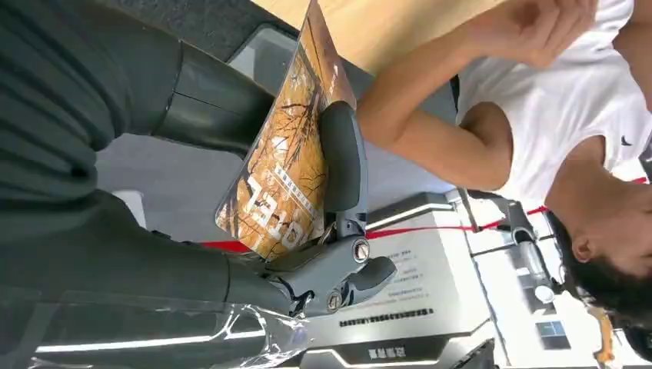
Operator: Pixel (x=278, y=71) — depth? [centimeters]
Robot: Somewhere near 146.3 cm.
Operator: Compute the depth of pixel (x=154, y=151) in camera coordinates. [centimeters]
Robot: It's 218.8 cm away.
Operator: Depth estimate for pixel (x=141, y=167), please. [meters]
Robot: 2.349 m or so.
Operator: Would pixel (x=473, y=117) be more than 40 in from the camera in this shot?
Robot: no
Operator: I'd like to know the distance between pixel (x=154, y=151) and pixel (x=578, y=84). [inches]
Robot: Around 88.4 in.
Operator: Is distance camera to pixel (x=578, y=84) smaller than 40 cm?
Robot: no
